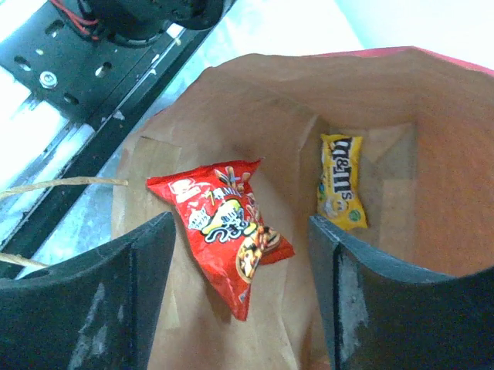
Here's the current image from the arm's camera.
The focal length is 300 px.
[request] A lid slides in horizontally and hides the red snack packet at pixel x=230, y=239 only after hiding the yellow packet at pixel x=338, y=202. From which side of the image does it enter: right or left?
[reply] right
[request] Suppose a calibration error shifted a marker from the red snack packet at pixel x=230, y=239 to the yellow packet at pixel x=338, y=202. In which direction is the shift, left or right?
[reply] right
[request] Suppose a sound pulse were emitted from the camera. Which would it hit later, the red snack packet at pixel x=230, y=239 or the yellow packet at pixel x=338, y=202?
[reply] the yellow packet
[request] Should the photographer's focus distance for the yellow packet at pixel x=338, y=202 be set farther or nearer compared with that for the red snack packet at pixel x=230, y=239?
[reply] farther
